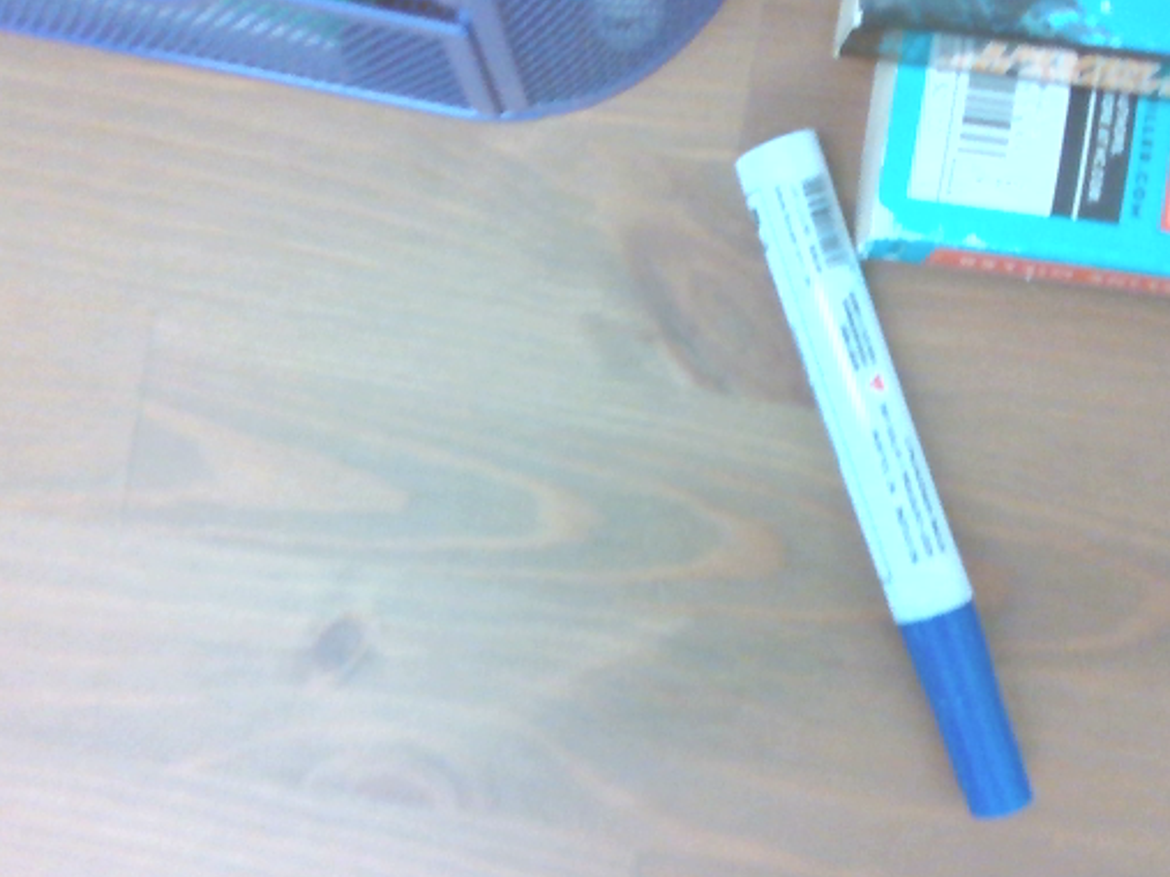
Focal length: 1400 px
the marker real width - 1.6 cm
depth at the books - 25.8 cm
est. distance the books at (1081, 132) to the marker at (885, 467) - 7.1 cm
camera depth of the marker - 27.1 cm
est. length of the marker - 13.9 cm
